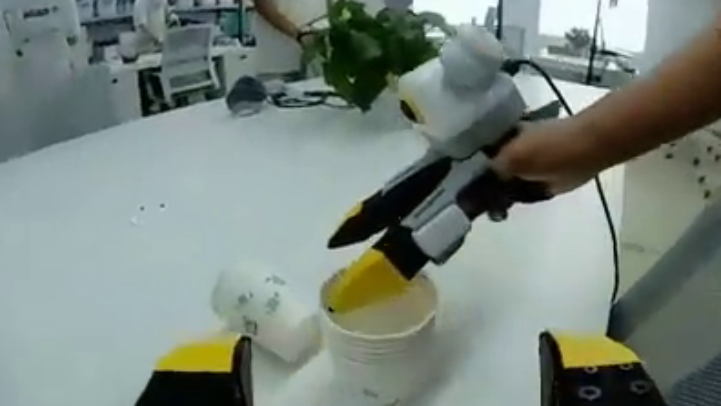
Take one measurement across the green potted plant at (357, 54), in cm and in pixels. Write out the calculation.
Actual span ≈ 24.4 cm
Edge pixels: (328, 84), (400, 12)
Span in the image = √((400 − 328)² + (84 − 12)²) = 102 px
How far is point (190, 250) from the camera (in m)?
0.43
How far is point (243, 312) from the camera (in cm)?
27.9
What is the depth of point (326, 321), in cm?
21.2
